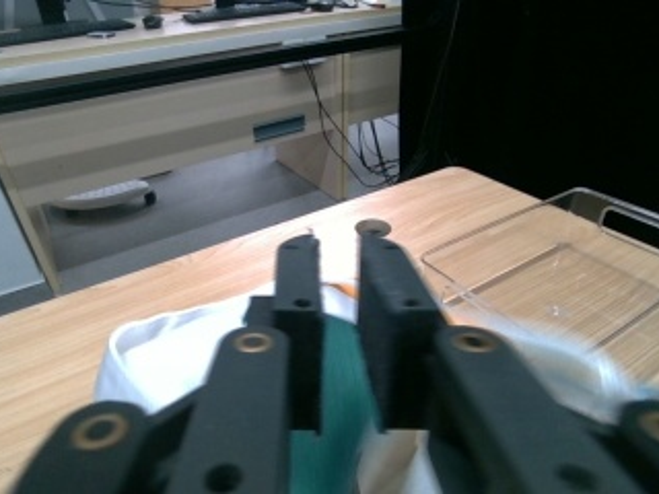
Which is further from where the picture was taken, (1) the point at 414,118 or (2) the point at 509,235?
(1) the point at 414,118

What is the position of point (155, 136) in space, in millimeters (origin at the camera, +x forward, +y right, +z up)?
(1415, -571, 362)

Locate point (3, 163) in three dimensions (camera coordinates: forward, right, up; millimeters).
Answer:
(1185, -931, 239)

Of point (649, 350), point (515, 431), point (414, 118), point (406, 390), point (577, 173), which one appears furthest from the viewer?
point (414, 118)

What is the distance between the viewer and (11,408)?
1.204 feet

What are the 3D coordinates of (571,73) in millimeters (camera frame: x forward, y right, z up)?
(1382, 714, 517)

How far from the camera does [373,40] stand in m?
1.397

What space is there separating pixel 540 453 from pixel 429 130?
1.648 m

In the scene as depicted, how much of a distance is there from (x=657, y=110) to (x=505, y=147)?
1.538 ft

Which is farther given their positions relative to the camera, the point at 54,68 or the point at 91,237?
the point at 91,237

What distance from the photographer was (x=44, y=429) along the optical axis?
1.154ft

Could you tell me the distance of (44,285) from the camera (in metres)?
1.383

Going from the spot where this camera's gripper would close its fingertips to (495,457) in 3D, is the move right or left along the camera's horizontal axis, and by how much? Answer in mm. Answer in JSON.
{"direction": "right", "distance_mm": 18}

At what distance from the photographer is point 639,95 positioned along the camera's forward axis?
1.268m

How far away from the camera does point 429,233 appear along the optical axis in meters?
0.611

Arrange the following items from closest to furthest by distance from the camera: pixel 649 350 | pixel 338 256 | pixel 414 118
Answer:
pixel 649 350
pixel 338 256
pixel 414 118

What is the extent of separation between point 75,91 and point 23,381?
2.556ft

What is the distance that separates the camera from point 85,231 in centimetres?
174.8

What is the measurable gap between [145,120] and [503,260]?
1216 millimetres

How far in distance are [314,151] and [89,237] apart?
1.016 m

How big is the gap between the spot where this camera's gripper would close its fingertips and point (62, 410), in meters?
0.371

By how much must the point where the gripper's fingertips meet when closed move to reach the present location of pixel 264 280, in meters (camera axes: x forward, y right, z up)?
(0.409, -0.077, -0.034)

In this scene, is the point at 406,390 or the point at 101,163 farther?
the point at 101,163

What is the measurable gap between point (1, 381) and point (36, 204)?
3.670 feet

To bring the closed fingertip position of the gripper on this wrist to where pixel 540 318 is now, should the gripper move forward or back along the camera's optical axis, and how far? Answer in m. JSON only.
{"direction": "forward", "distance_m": 0.360}

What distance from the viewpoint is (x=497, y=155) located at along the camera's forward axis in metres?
1.697

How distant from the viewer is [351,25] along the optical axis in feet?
5.140
